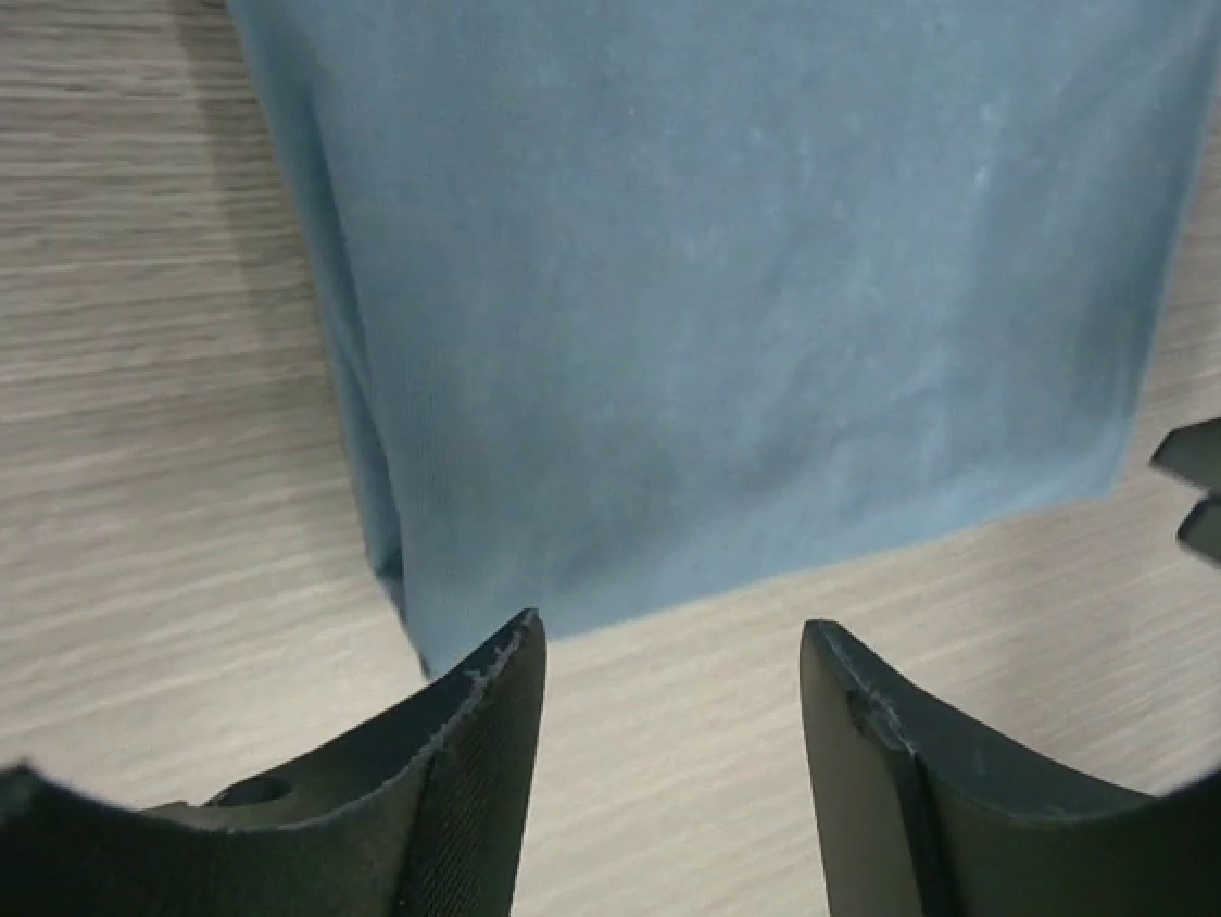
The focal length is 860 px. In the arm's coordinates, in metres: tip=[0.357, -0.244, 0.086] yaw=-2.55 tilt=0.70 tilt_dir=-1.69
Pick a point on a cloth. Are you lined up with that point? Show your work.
Cloth: at (718, 294)
Spot straight below the gripper: (548, 517)
Offset right in the image: about 0.047 m
Offset up in the image: about 0.049 m
Image right, in the arm's axes = (cos(yaw), sin(yaw)) = (cos(-2.55), sin(-2.55)) = (-0.830, -0.558)
Image up, in the arm's axes = (-sin(yaw), cos(yaw)) = (0.558, -0.830)
Move = offset right * image right + offset up * image up = 0.047 * (-0.830, -0.558) + 0.049 * (0.558, -0.830) = (-0.012, -0.067) m
Goal = tip + move = (0.357, -0.244) + (-0.012, -0.067) = (0.345, -0.311) m
Length of the move = sqrt((-0.012)^2 + (-0.067)^2) = 0.068 m
Lined up (within 0.02 m)? 0.068 >= 0.02, so no
